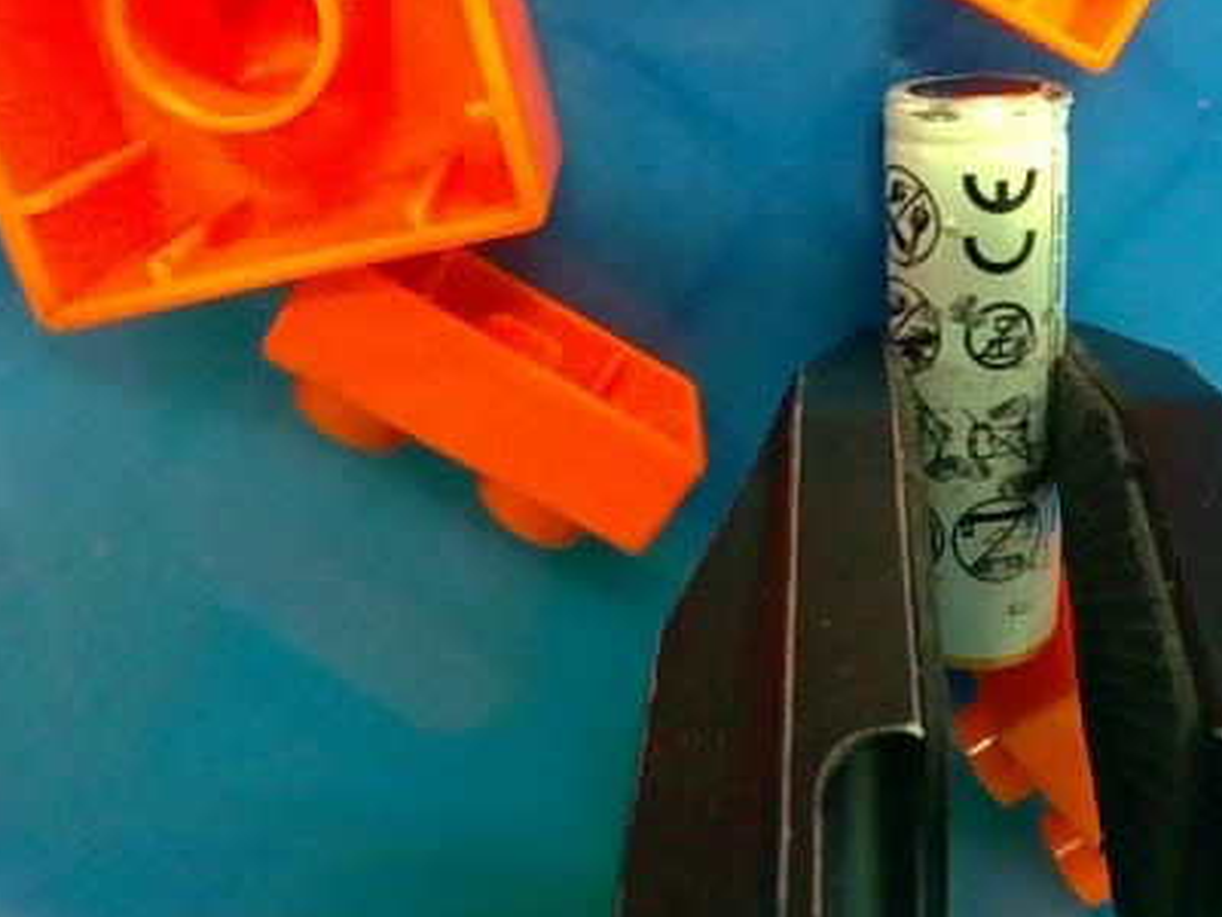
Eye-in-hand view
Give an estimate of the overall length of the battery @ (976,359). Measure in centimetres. 5.0
